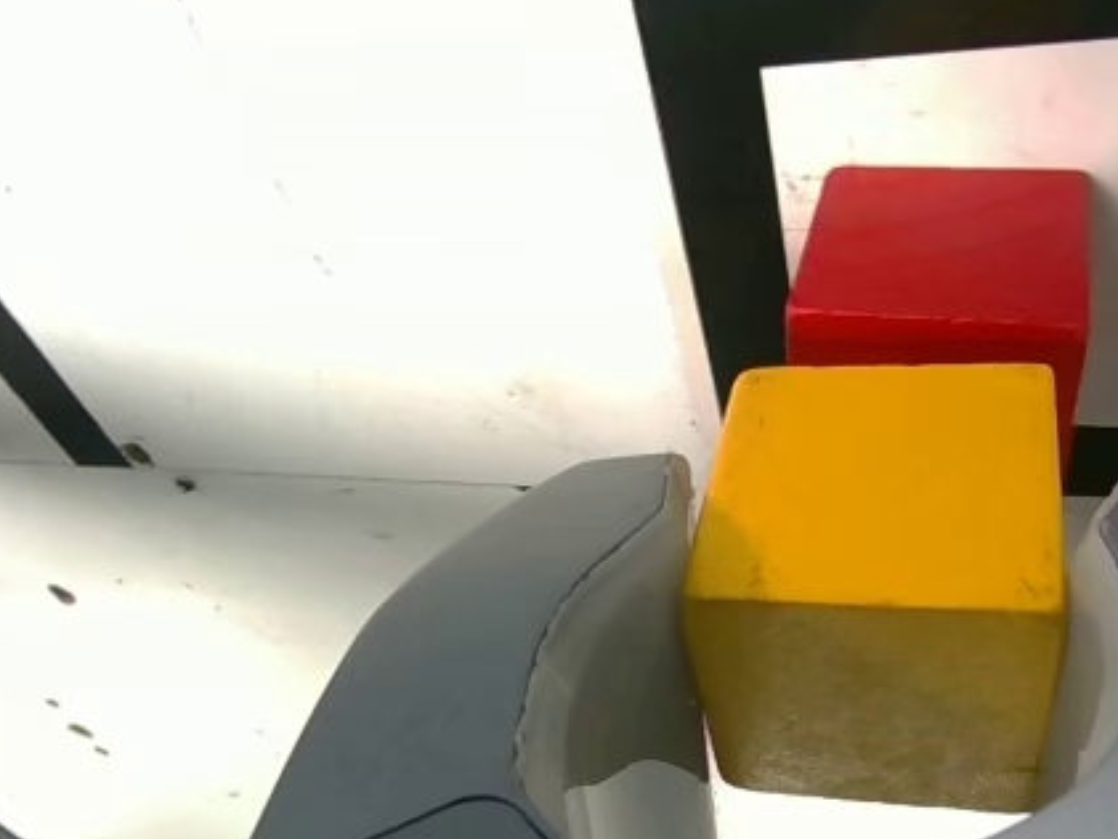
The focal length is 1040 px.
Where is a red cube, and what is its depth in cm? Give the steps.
Pixel: (936, 266)
Opposite edges: (797, 277), (1086, 321)
Apparent size = sqrt((1086 - 797)^2 + (321 - 277)^2) = 292 px
True size ≈ 3.9 cm
Distance from the camera = focal length * true size / apparent size = 1040 * 3.9 / 292 = 13.9 cm
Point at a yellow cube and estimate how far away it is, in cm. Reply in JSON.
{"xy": [875, 588], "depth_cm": 10.2}
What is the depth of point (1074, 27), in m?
0.142
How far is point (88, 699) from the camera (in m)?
0.407
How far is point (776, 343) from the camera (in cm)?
19.5
